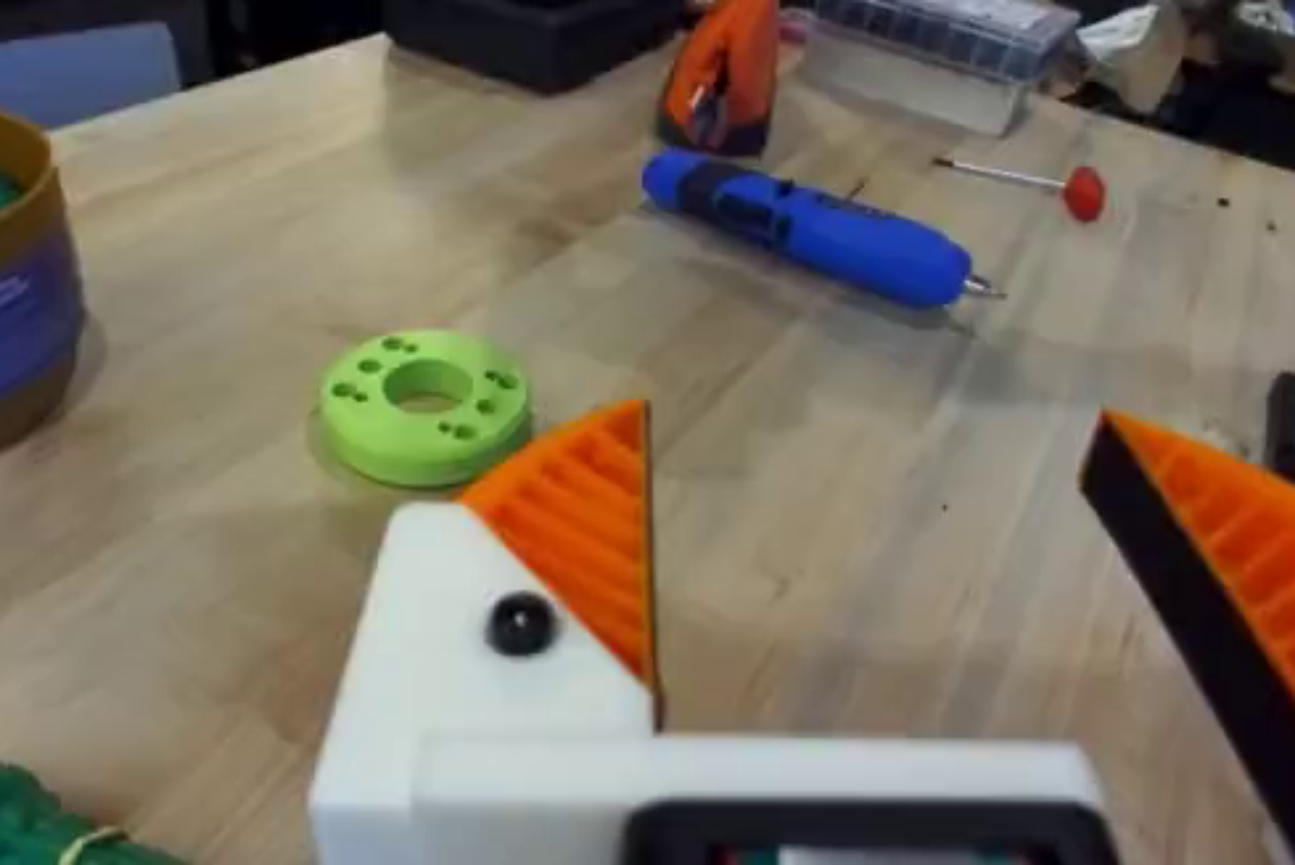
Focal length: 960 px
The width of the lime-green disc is 85mm.
